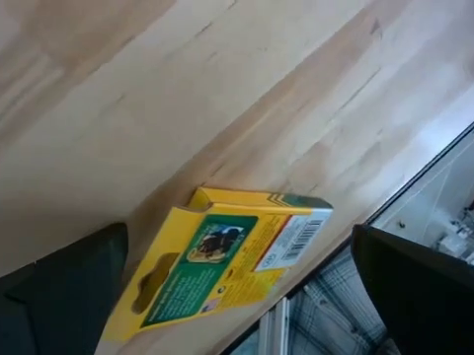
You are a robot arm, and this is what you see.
how far forward must the claw go to be level with the box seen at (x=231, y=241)
Answer in a sentence. Ignoring sideways offset, the box is ahead of the fingertips along the tool axis by 2.3 centimeters.
So if I just push forward from here, do I pass within 3 centimeters of the box? Yep
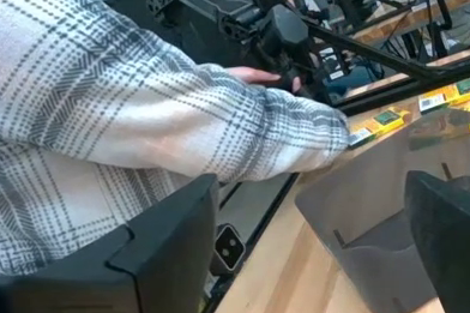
how far forward must the claw go to be level with the plaid sleeve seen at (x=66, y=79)
Answer in a sentence. Ignoring sideways offset, the plaid sleeve is ahead of the fingertips along the tool axis by 23.5 centimeters.
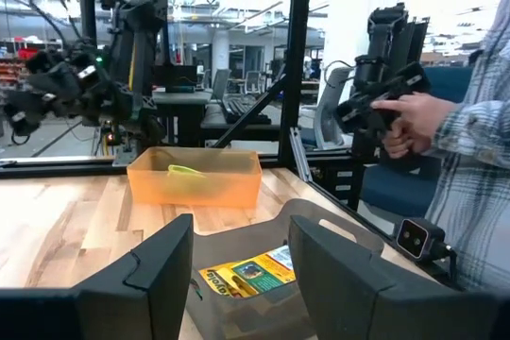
how far forward must the claw go to be level with the plaid shirt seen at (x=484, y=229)
Answer in a sentence. Ignoring sideways offset, the plaid shirt is ahead of the fingertips along the tool axis by 20.5 centimeters.
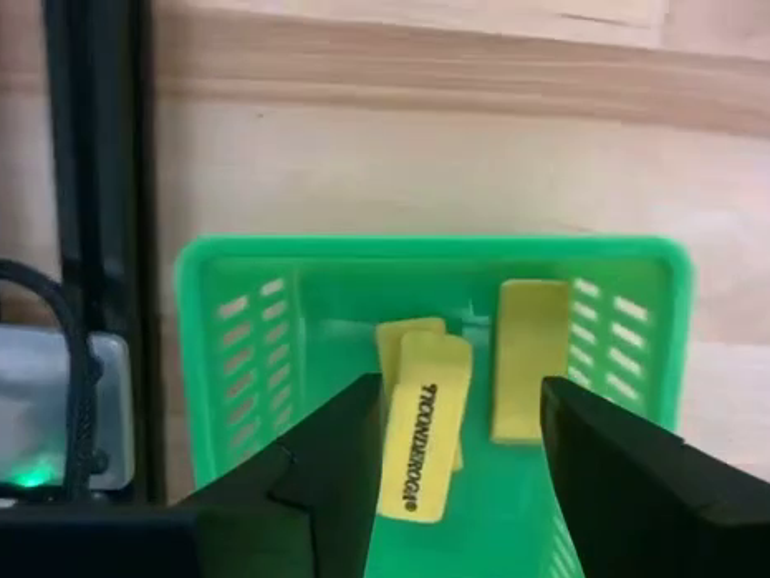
how far forward must the claw go to be level with the green basket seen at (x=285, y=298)
Answer in a sentence. Ignoring sideways offset, the green basket is ahead of the fingertips along the tool axis by 6.3 centimeters.
